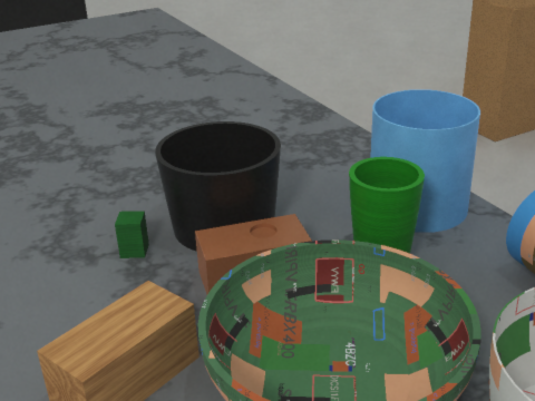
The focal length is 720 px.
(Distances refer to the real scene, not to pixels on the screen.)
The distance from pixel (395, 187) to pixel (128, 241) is 20.2cm.
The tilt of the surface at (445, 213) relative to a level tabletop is 90°.
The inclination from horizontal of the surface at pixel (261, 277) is 76°.
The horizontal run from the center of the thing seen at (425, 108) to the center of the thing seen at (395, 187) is 9.5cm.
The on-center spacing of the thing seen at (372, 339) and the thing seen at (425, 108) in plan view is 21.9cm.
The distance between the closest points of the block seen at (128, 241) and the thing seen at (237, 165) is 1.8cm.
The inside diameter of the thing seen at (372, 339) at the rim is 14.9cm.
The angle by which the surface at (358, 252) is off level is 87°.
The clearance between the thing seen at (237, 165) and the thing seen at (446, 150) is 7.5cm.
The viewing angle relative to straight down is 60°.
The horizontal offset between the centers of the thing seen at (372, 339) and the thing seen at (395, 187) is 12.5cm.
